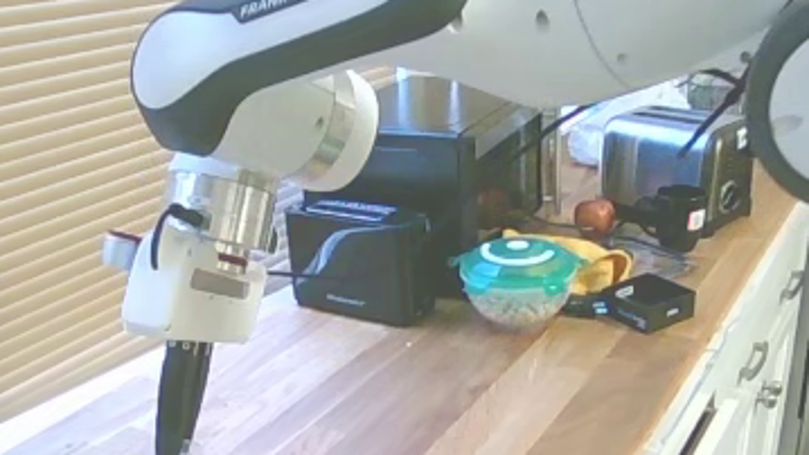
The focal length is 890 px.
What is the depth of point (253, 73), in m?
0.52
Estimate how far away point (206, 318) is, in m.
0.69
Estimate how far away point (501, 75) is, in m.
0.49
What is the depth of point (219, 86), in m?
0.53
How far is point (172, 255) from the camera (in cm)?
61.8
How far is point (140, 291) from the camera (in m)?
0.62
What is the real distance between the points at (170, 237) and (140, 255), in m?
0.02
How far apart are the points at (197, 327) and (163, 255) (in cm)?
7.4
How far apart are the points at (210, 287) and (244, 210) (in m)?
0.06
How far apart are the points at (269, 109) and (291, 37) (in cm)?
7.1
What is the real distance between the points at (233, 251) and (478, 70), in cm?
28.0
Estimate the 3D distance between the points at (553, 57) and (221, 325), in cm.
36.7
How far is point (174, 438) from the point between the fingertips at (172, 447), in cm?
1.4
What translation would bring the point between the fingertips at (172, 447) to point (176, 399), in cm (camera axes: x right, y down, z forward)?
0.8, -3.9, -1.7
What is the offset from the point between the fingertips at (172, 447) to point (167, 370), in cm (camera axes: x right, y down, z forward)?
0.2, -6.2, -2.0
